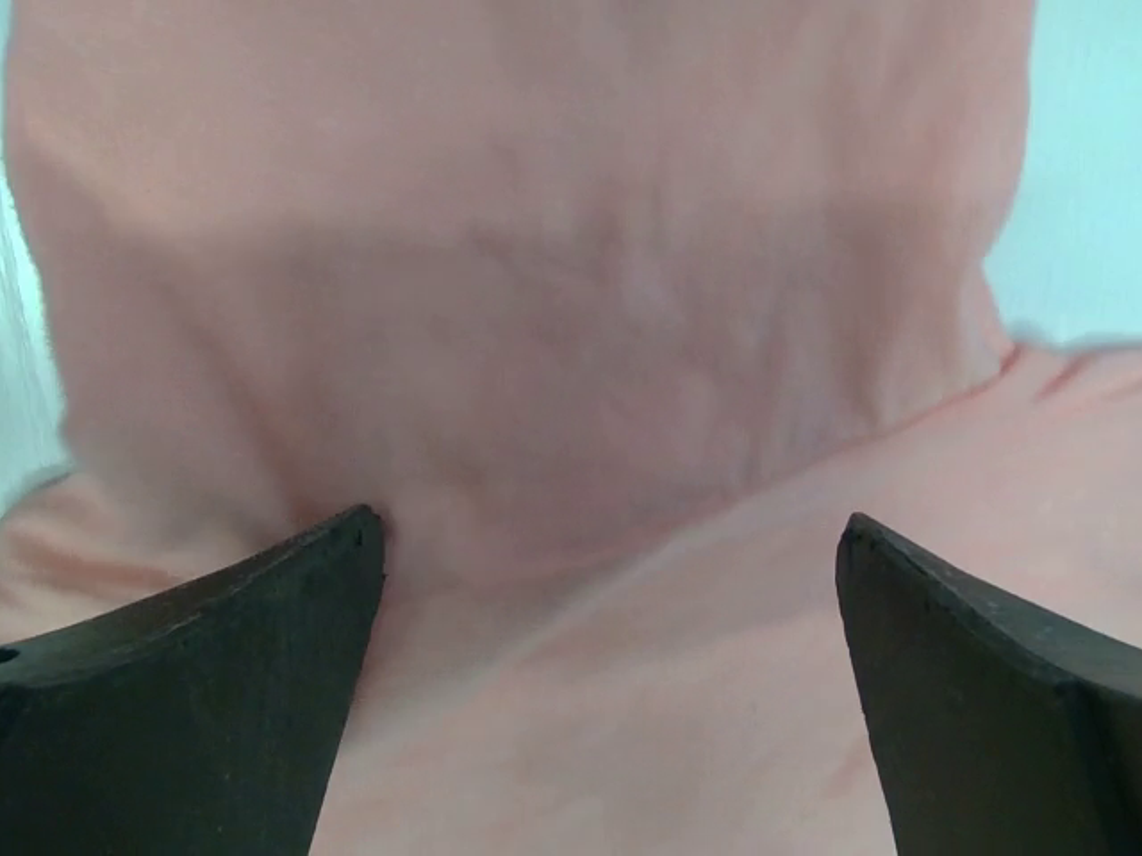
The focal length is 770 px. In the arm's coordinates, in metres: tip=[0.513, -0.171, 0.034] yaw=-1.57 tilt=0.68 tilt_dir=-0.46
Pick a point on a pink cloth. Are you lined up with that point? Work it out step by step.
Pink cloth: at (507, 268)
Going straight down, the gripper lands at: (585, 493)
Error right in the picture ≈ -0.015 m
Error up in the picture ≈ 0.048 m
Picture right, in the arm's axes = (cos(yaw), sin(yaw)) = (cos(-1.57), sin(-1.57)) = (0.001, -1.000)
Picture up, in the arm's axes = (-sin(yaw), cos(yaw)) = (1.000, 0.001)
Move = error right · picture right + error up · picture up = -0.015 · (0.001, -1.000) + 0.048 · (1.000, 0.001) = (0.048, 0.015) m
Target = tip + move = (0.513, -0.171) + (0.048, 0.015) = (0.561, -0.156) m
Length of the move = √(0.048² + 0.015²) = 0.050 m
Lined up (within 0.02 m)? 0.050 ≥ 0.02, so no
